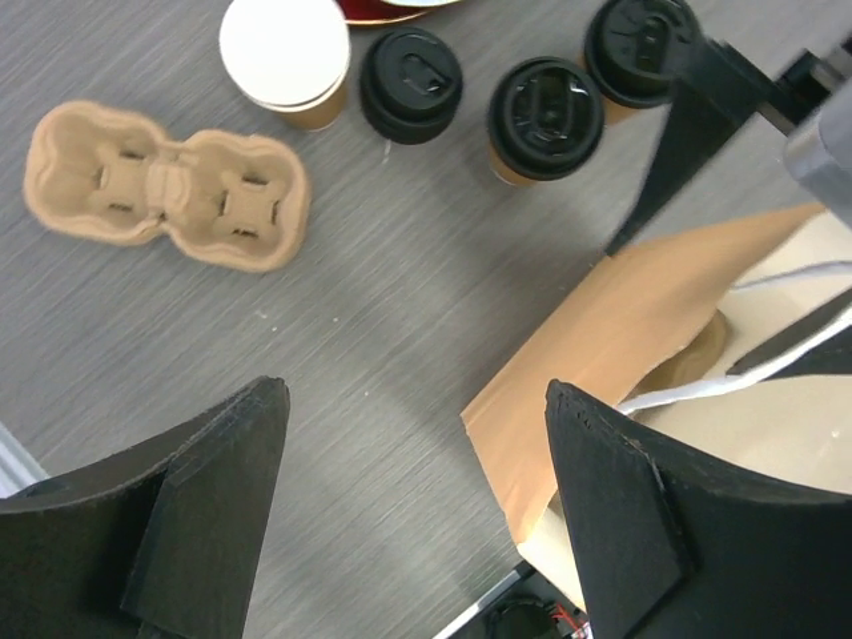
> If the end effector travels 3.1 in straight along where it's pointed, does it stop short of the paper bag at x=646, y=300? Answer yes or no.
Yes.
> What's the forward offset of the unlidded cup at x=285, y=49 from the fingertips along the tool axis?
30.0 cm.
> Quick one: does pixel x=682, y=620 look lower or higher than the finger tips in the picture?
In the picture, pixel x=682, y=620 appears lower than the finger tips.
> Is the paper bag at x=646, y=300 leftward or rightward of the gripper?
Should be right.
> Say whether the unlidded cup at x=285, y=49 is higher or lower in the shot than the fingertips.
The unlidded cup at x=285, y=49 is higher in the shot.
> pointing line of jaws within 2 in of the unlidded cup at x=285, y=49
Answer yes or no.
No.
